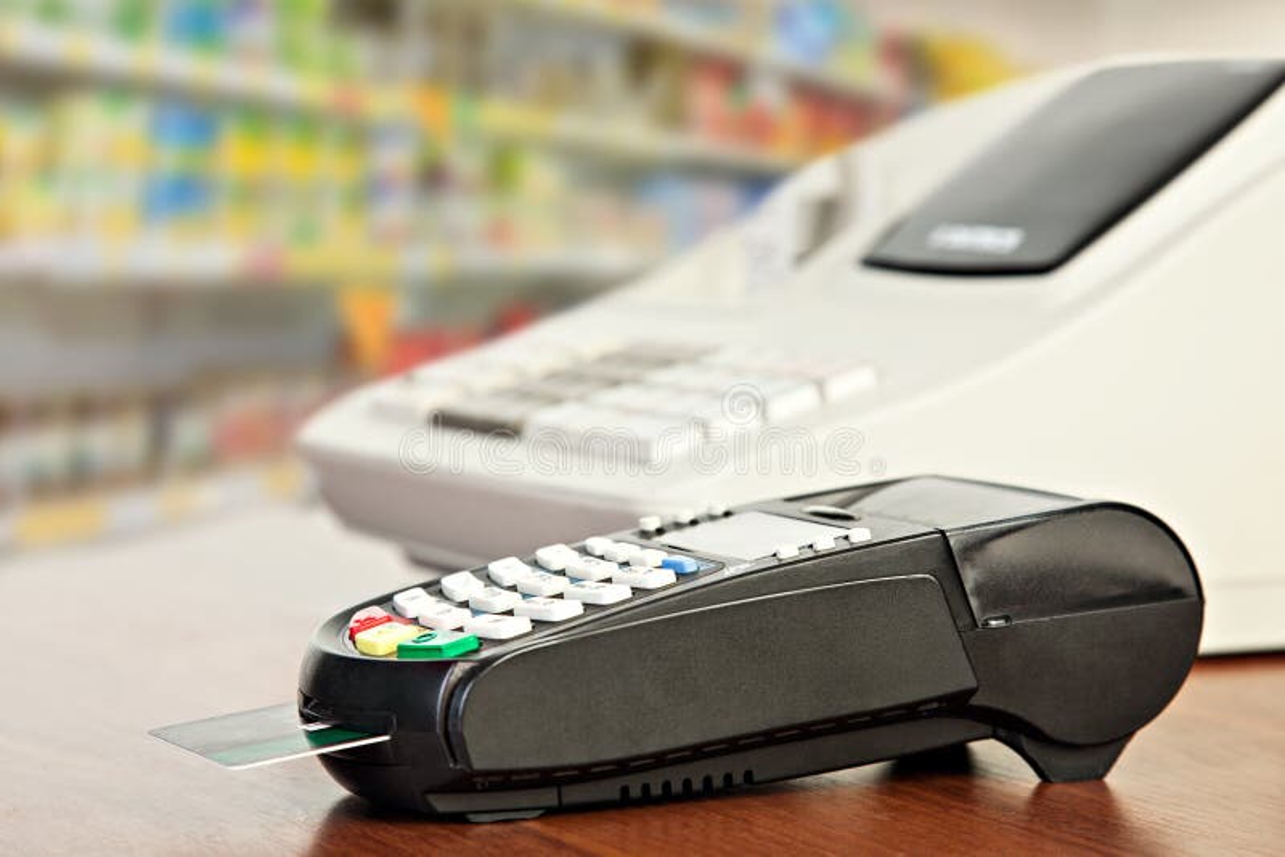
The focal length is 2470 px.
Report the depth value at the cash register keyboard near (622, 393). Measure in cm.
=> Around 75.2 cm.
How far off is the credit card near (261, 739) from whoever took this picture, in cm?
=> That's 50.9 cm.
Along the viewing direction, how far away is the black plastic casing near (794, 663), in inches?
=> I'd say 20.7 in.
